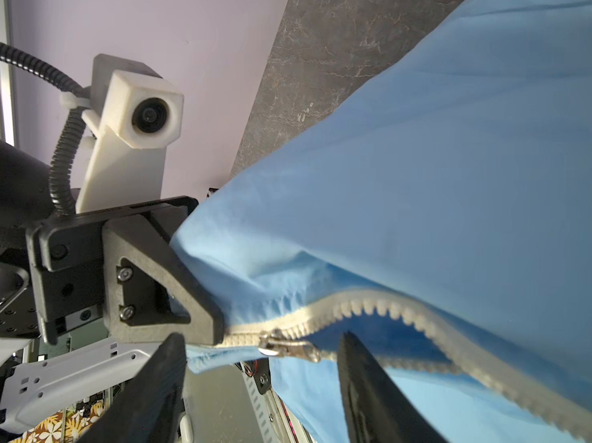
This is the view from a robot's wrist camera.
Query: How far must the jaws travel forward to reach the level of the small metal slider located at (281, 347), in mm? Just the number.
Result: 6
